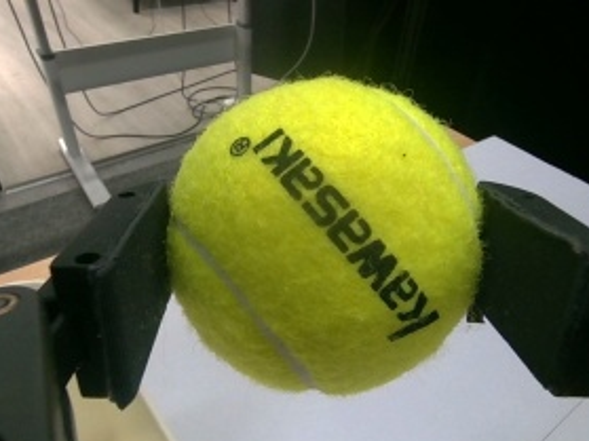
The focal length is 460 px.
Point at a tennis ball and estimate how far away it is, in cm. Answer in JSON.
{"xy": [324, 245], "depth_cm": 8.8}
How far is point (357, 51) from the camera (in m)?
1.767
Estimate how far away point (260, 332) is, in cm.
9.5
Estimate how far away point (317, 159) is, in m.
0.087
